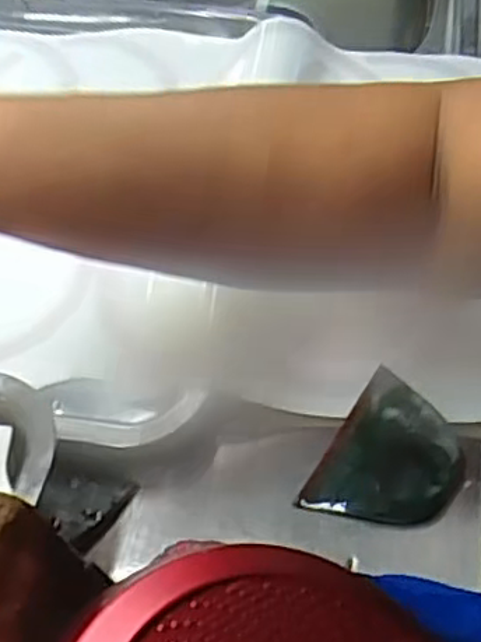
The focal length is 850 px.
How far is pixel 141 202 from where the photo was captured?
0.311 m

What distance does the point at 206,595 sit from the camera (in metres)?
0.243

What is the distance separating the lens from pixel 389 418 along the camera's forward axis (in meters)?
0.415

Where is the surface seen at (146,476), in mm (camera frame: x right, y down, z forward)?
(-45, 75, 411)

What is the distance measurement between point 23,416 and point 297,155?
0.155 m

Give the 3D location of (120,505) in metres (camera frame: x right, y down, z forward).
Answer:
(-0.055, 0.086, 0.400)

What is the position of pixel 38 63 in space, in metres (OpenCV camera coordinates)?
(-0.141, -0.181, 0.619)

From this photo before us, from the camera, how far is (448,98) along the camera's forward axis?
344 millimetres

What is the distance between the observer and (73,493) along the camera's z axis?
0.403 metres

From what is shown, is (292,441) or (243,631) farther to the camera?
(292,441)

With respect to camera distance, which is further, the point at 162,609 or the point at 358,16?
the point at 358,16

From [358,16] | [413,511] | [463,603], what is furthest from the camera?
[358,16]

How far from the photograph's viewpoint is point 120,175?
0.303 meters

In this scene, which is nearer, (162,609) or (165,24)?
(162,609)

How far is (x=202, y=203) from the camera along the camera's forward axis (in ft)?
1.039

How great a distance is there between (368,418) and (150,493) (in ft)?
0.365

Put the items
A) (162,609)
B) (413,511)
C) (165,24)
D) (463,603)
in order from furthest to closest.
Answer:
1. (165,24)
2. (413,511)
3. (463,603)
4. (162,609)

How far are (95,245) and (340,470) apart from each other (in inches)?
6.36

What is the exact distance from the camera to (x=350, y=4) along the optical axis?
0.785 metres

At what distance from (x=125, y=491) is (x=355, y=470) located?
4.29 inches

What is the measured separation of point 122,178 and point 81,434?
143mm

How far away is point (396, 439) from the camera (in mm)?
406

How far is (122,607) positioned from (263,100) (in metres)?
0.195
